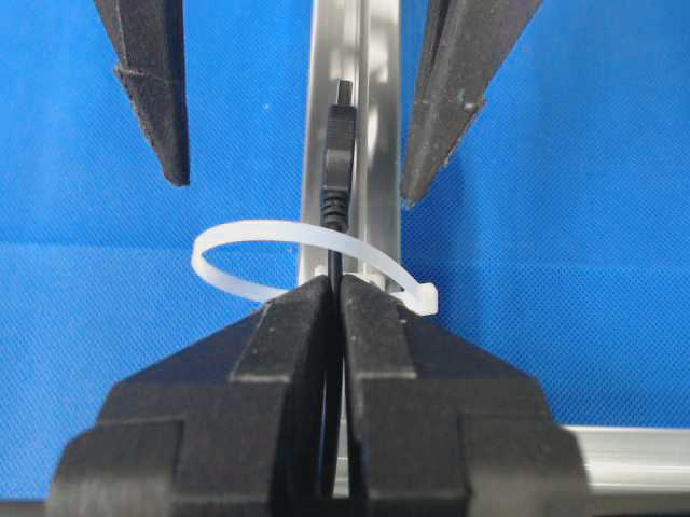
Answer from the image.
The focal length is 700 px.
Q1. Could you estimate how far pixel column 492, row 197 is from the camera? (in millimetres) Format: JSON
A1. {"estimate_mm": 250}

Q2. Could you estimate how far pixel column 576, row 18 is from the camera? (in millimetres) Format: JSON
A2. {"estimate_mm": 282}

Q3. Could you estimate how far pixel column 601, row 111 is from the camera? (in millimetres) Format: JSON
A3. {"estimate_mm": 264}

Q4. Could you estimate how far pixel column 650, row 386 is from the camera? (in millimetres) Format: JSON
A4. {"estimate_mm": 221}

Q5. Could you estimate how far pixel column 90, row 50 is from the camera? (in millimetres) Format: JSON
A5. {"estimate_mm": 278}

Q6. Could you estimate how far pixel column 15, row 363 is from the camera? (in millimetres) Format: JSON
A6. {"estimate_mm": 225}

